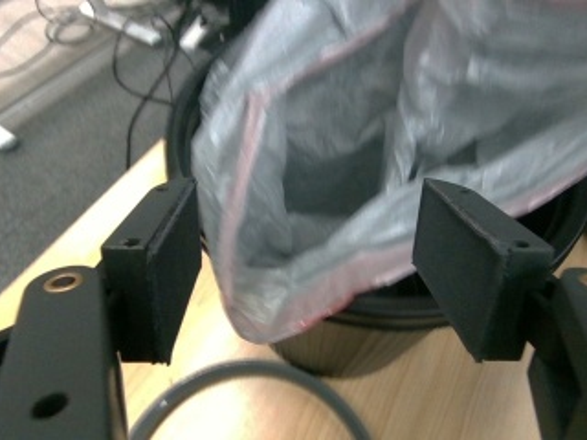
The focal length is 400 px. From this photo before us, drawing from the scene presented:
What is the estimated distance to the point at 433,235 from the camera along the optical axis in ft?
0.320

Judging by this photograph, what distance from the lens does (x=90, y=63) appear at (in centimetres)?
173.8

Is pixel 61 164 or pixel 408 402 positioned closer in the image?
pixel 408 402

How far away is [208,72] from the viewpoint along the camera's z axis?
27.1 centimetres

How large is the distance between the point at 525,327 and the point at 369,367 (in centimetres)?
31.6

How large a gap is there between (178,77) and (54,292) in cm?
177.7

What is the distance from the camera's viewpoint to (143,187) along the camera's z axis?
0.551 metres

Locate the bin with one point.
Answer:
(356, 334)

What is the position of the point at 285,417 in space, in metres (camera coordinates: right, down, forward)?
(-0.008, 0.196, 0.394)

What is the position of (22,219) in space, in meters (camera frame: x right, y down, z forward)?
(-0.886, -0.003, 1.278)

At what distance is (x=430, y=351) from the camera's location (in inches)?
16.78

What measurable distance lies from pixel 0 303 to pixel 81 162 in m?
1.085

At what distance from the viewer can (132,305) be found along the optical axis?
0.077 m

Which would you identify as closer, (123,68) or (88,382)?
(88,382)

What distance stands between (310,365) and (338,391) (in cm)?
4.8

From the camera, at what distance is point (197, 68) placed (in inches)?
10.67

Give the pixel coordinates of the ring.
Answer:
(246, 367)

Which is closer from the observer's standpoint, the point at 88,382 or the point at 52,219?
the point at 88,382

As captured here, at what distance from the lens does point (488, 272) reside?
0.077m
